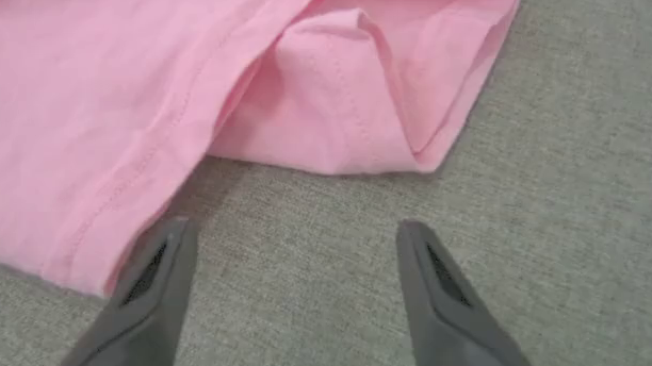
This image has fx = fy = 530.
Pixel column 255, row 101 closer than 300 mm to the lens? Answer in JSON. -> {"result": true}
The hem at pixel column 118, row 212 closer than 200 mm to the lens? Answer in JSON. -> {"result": true}
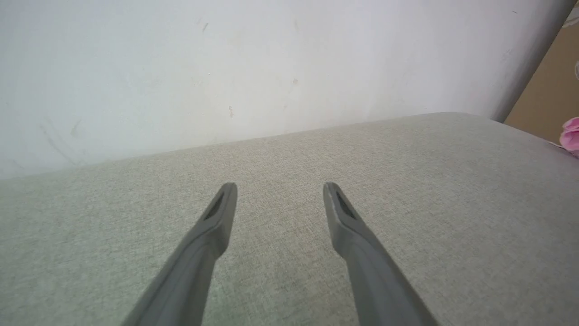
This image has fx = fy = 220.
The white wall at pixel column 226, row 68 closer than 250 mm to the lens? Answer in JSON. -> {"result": false}
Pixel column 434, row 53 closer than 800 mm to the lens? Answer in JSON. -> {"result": true}
